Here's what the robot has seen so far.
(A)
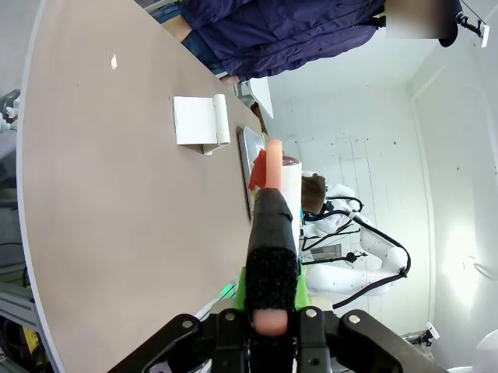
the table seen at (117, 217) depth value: 1.2 ft.
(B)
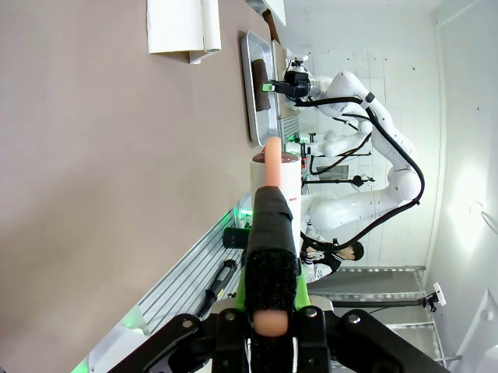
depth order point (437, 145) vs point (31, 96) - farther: Point (437, 145).
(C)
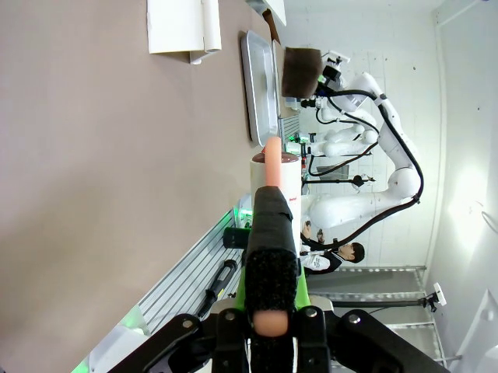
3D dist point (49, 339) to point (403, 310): 12.7 ft.
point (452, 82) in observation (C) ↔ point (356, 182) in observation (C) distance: 6.5 ft.
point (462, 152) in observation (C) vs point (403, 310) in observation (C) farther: Point (403, 310) in observation (C).
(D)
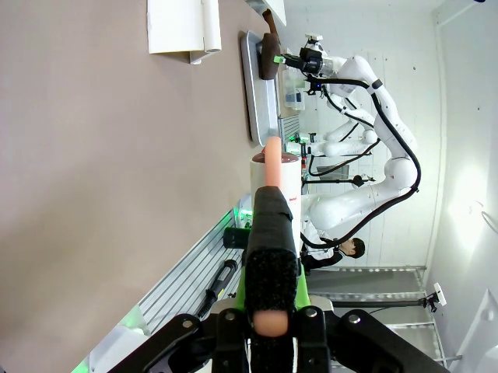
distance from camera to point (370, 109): 11.5 ft.
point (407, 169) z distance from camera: 2.8 ft.
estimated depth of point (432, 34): 9.2 ft.
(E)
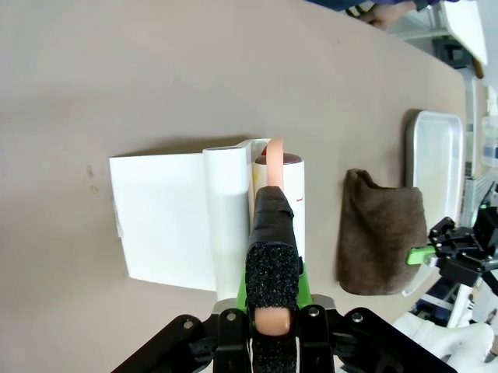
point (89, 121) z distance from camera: 0.6 ft.
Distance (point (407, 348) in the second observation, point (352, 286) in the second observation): 14.2 ft.
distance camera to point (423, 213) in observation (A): 11.5 ft.
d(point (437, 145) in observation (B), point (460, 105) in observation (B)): 2.7 ft.
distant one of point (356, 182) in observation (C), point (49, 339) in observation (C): Point (356, 182) in observation (C).
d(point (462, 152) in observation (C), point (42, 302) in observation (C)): 11.9 ft.
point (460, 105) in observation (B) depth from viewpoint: 8.2 ft.
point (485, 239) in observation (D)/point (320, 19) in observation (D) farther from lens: Point (320, 19) in observation (D).
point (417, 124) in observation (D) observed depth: 10.8 ft.
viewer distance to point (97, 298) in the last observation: 0.7 ft.
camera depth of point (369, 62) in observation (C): 10.8 ft.
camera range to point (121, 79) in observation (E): 0.6 ft.
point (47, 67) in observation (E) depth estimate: 0.5 ft.
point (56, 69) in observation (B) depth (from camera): 0.7 ft.
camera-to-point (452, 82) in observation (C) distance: 8.8 ft.
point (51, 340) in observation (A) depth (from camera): 0.7 ft.
